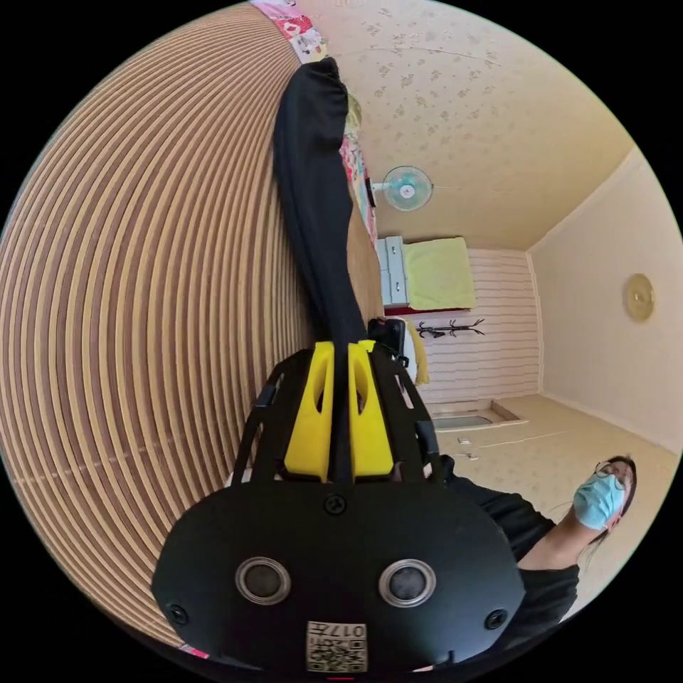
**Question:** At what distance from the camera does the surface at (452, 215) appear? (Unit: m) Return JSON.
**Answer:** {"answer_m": 1.76}

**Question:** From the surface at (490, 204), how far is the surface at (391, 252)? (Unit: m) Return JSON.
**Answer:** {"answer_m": 1.31}

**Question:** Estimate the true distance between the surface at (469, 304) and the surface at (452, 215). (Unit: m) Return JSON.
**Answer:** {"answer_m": 1.07}

